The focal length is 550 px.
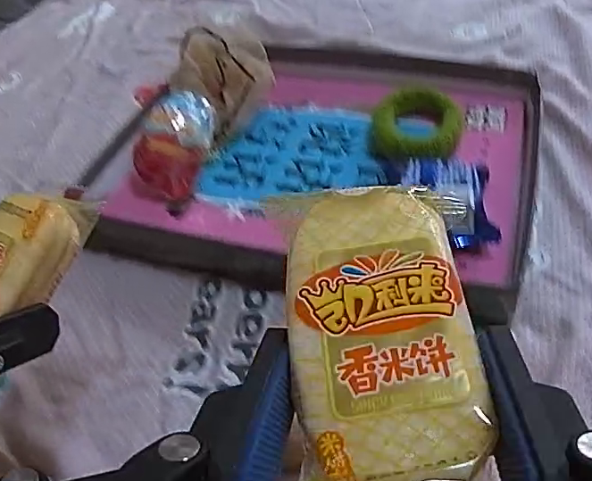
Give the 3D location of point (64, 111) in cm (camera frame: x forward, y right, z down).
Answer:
(50.1, -23.4, -12.2)

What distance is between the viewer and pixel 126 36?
1.961 feet

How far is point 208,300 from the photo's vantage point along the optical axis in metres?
0.33

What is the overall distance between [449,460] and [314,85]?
0.41 m

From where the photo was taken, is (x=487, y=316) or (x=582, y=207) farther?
(x=582, y=207)

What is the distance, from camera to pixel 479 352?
0.11 metres

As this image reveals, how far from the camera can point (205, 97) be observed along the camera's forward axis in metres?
0.43

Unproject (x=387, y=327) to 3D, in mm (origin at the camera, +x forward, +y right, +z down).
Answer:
(110, 18, 18)

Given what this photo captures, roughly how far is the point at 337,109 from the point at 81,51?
0.35 m

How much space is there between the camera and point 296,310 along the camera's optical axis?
11.9 cm

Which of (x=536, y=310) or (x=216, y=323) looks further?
(x=216, y=323)

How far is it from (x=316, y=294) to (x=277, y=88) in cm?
38.0

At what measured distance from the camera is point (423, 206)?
0.13 metres

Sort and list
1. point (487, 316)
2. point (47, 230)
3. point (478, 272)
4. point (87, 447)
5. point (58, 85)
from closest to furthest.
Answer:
point (47, 230)
point (87, 447)
point (487, 316)
point (478, 272)
point (58, 85)

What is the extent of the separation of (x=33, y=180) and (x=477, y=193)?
1.162 feet

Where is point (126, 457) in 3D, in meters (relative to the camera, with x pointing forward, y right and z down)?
(0.250, -0.088, 0.108)

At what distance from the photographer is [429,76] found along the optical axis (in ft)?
1.43

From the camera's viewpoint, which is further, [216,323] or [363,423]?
[216,323]

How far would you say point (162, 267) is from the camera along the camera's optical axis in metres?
0.35

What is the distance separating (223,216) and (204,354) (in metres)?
0.11

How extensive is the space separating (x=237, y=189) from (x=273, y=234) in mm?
57

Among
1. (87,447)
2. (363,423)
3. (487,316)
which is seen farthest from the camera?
(487,316)

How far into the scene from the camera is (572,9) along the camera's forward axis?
1.673ft
